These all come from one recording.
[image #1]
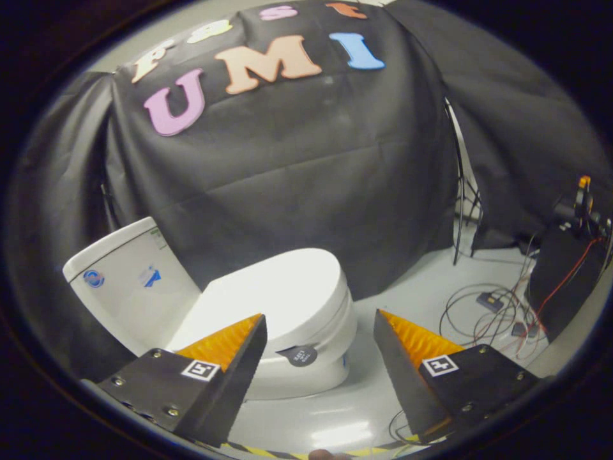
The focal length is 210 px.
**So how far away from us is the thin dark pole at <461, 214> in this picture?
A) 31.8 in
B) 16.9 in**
A) 31.8 in

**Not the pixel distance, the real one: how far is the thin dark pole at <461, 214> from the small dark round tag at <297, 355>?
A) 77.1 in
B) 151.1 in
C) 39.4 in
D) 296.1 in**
C) 39.4 in

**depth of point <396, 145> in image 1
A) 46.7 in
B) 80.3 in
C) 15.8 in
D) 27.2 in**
D) 27.2 in

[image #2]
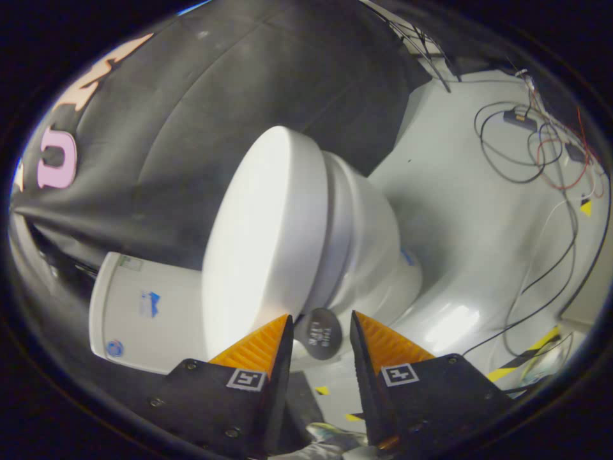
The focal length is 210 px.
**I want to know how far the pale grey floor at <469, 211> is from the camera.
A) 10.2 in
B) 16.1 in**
B) 16.1 in

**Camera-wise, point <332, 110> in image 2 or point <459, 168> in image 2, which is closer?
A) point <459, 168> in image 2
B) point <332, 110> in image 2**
A) point <459, 168> in image 2

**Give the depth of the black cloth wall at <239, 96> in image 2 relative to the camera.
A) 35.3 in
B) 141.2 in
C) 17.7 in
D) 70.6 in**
C) 17.7 in

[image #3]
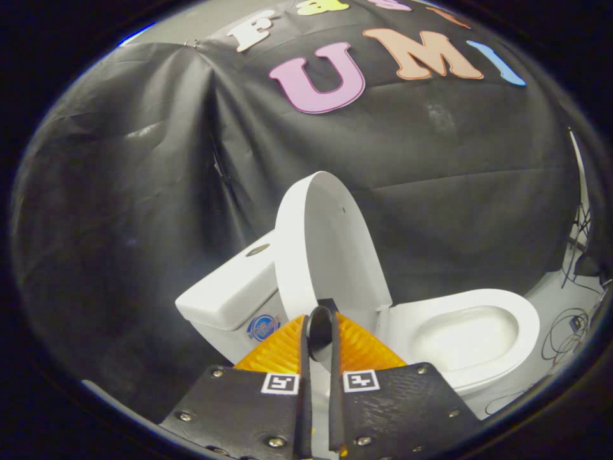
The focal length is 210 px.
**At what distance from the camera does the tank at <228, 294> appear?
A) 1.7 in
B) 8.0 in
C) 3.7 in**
B) 8.0 in

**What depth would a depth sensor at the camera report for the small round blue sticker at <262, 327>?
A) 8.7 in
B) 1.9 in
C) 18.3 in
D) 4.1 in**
A) 8.7 in

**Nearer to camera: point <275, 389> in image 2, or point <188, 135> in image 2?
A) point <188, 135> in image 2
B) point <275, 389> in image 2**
B) point <275, 389> in image 2

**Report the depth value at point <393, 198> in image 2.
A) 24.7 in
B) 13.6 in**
A) 24.7 in

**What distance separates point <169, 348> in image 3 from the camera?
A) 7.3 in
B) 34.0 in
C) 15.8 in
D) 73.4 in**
C) 15.8 in

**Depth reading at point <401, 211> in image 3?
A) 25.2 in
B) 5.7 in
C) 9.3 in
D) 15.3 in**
A) 25.2 in

